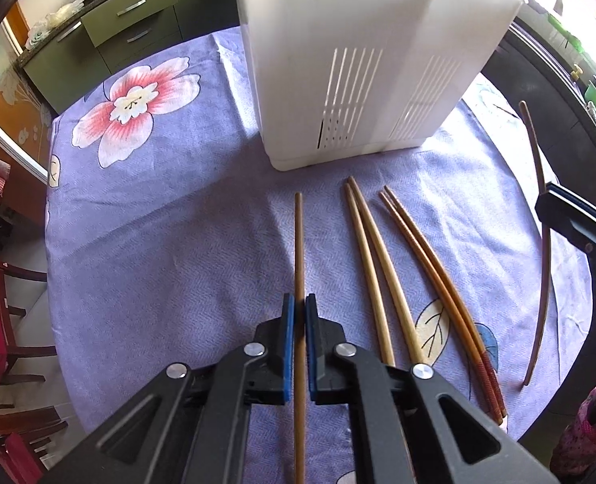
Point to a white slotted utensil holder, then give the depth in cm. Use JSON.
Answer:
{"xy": [361, 70], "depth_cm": 9.2}

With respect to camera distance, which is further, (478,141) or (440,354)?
(478,141)

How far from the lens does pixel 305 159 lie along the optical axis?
0.523ft

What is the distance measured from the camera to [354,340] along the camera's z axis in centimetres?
13.9

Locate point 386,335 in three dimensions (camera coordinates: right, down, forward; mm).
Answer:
(54, 57, 136)

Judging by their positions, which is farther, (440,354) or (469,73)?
(440,354)

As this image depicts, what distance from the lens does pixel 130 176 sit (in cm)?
16.5

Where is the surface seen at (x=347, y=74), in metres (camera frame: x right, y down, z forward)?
(0.023, -0.077, 0.094)

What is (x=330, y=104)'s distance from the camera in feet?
0.369

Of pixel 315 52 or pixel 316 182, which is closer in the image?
pixel 315 52

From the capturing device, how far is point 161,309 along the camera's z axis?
0.139 meters

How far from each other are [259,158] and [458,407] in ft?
0.590

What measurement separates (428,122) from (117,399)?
0.997 ft

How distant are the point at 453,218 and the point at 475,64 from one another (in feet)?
0.384

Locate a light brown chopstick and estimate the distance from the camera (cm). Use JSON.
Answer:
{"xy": [299, 239], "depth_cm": 14.7}

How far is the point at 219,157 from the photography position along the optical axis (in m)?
0.171

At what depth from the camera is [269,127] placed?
0.122 metres

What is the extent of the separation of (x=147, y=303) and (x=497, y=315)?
263 millimetres

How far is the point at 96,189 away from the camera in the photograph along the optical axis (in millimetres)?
162
